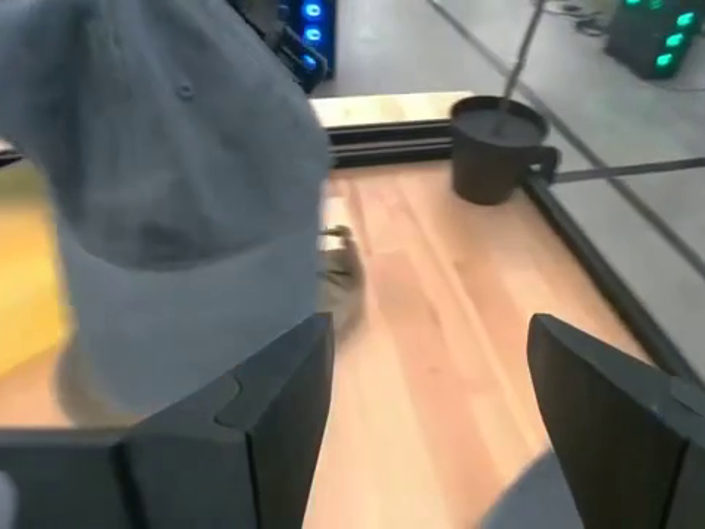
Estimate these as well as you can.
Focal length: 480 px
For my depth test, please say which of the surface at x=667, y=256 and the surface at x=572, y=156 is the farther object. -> The surface at x=572, y=156.
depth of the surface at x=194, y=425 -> 0.06 meters.
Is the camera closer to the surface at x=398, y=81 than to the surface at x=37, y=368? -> No.
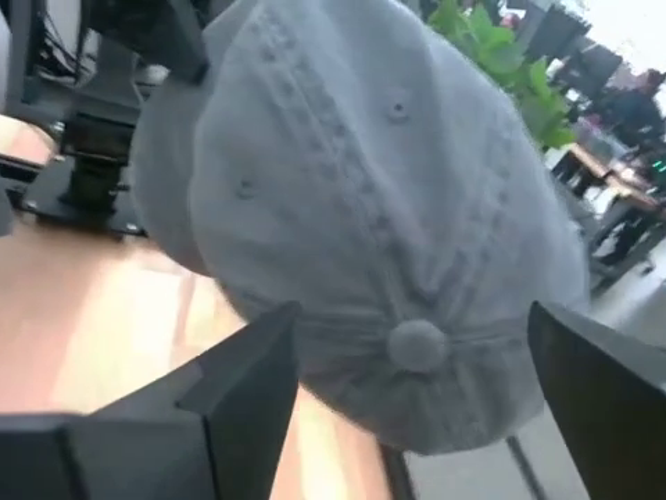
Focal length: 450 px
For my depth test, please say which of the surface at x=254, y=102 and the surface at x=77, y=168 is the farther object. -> The surface at x=77, y=168.
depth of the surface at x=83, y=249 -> 0.56 meters.
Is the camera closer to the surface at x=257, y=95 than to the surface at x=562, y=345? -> No.
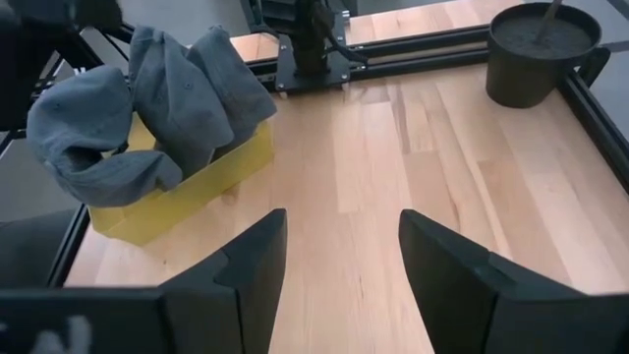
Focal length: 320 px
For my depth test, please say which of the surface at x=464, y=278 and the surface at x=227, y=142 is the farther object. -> The surface at x=227, y=142.
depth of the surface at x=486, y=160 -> 0.42 meters.
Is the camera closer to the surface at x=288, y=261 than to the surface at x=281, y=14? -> Yes.
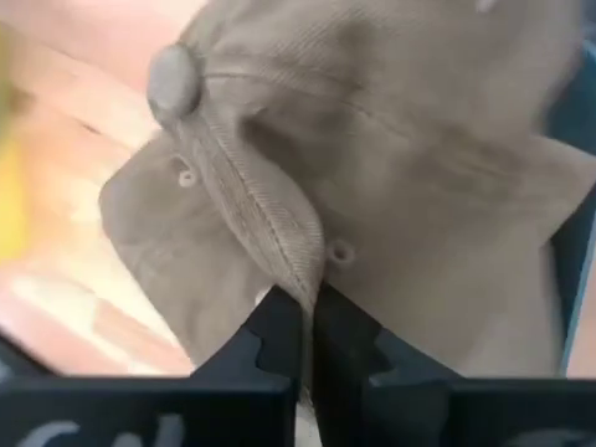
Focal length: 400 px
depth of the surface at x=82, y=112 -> 0.36 meters.
